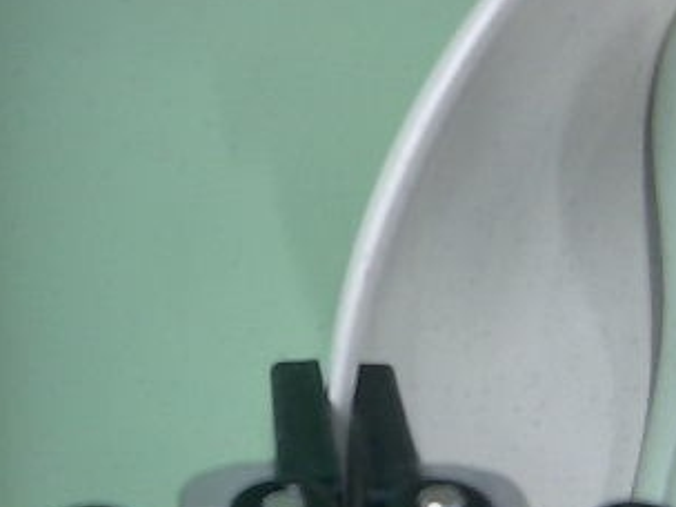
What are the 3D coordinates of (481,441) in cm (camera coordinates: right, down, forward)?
(2.4, 3.2, 18.4)

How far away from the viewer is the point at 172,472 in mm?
209

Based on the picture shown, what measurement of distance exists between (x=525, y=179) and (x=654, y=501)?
71mm

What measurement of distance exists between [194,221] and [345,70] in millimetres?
43

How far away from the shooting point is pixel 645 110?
17.5cm

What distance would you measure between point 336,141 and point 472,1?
0.04 m

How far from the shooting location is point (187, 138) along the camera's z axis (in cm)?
19.5

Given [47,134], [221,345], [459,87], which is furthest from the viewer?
[221,345]

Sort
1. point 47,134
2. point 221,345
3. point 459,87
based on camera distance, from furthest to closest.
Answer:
point 221,345 > point 47,134 > point 459,87

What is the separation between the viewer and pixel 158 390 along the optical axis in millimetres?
204

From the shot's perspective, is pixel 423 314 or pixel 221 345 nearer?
pixel 423 314

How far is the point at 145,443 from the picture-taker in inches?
8.07

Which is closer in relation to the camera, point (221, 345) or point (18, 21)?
point (18, 21)

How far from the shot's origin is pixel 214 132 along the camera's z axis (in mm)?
197

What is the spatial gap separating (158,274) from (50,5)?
54 mm

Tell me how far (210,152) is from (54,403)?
0.06 meters

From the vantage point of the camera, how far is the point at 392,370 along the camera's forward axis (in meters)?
0.15

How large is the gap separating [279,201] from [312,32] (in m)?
0.03

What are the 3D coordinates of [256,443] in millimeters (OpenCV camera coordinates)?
(-17, 39, 217)

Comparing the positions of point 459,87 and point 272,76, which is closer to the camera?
point 459,87

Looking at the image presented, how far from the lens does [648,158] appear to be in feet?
0.58

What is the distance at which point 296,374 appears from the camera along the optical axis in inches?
5.82

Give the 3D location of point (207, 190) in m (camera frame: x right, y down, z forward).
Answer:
(-0.025, -0.012, 0.199)
